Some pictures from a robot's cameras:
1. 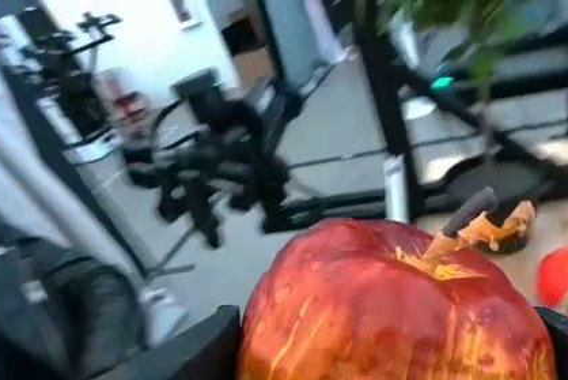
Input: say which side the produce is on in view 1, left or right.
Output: right
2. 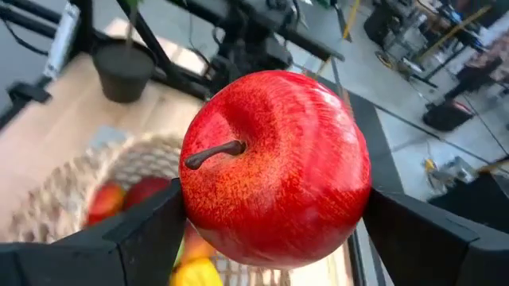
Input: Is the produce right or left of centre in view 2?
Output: left
